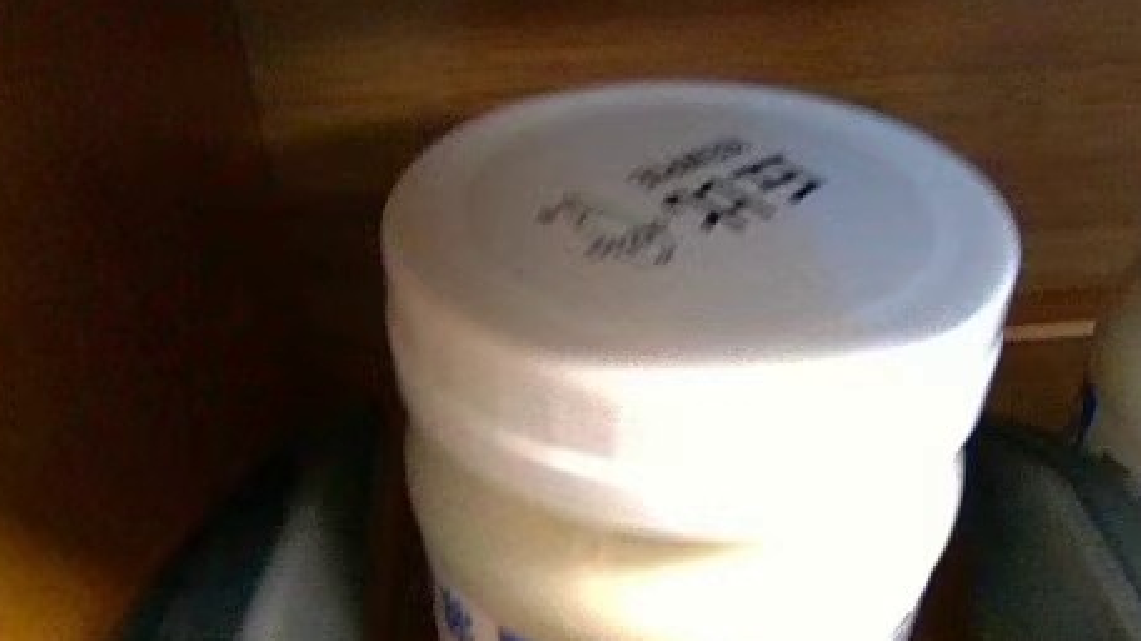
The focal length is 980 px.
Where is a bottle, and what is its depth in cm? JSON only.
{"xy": [699, 411], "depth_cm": 6.5}
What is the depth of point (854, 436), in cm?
6.7
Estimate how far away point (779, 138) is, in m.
0.088
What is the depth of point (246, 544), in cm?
8.0
